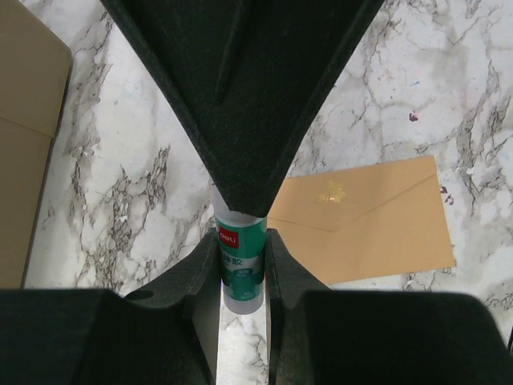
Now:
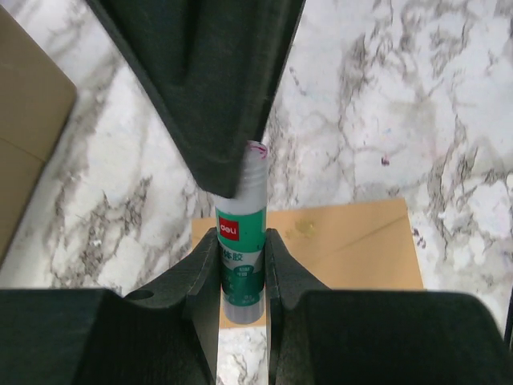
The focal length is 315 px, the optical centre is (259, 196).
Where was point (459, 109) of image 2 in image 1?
[493, 53]
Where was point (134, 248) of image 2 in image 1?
[162, 221]
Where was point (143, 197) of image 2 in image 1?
[163, 169]
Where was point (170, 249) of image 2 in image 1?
[199, 220]
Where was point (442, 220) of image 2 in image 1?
[470, 175]
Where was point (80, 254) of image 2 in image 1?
[108, 231]
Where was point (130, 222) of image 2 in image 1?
[154, 196]
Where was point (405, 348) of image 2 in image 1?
on the gripper
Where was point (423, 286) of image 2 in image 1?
[450, 243]
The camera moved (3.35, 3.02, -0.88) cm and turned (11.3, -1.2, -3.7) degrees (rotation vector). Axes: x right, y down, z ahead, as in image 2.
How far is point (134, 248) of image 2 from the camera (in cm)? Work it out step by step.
Match in image 1: (162, 221)
Lens distortion: small
With the camera's turn undone = (162, 221) rotated by (-11.3, 1.2, 3.7) degrees = (163, 279)
Disparity in y = 279 - 248 = 31 px
Pixels from centre = 279 - 196 = 83 px
Depth = (focal length * move down - pixels from centre * move ahead) / disparity = (315 * 3.02 - 83 * (-0.88)) / 31 = (951.3 - (-73.04)) / 31 = 1024.34 / 31 = 33.0 cm
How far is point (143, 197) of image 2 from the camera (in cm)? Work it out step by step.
Match in image 1: (163, 169)
Lens distortion: small
With the camera's turn undone = (163, 169) rotated by (-11.3, 1.2, 3.7) degrees = (170, 225)
Disparity in y = 225 - 197 = 28 px
Pixels from centre = 225 - 196 = 29 px
Depth = (focal length * move down - pixels from centre * move ahead) / disparity = (315 * 3.02 - 29 * (-0.88)) / 28 = (951.3 - (-25.52)) / 28 = 976.82 / 28 = 34.9 cm
